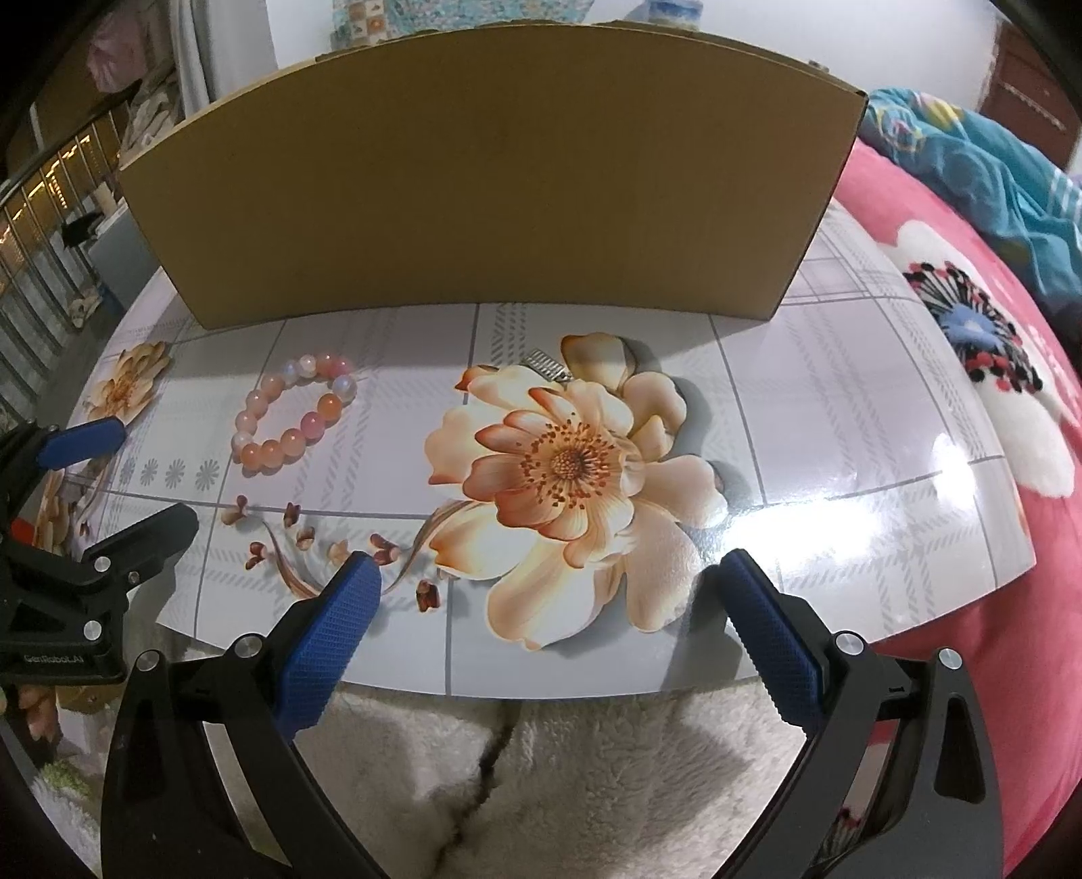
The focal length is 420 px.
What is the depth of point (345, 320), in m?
0.167
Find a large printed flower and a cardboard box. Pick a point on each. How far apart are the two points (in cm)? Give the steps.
Large printed flower: pixel (573, 499), depth ~ 12.7 cm
Cardboard box: pixel (520, 163), depth ~ 11.0 cm
Difference across the image ~ 10.8 cm
Depth difference = 12.7 - 11.0 = 1.7 cm
Straight-line distance = sqrt(difference across the image**2 + depth difference**2) = sqrt(10.8**2 + 1.7**2) = 10.9 cm
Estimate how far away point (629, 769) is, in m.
0.100
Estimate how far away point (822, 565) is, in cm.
11.3
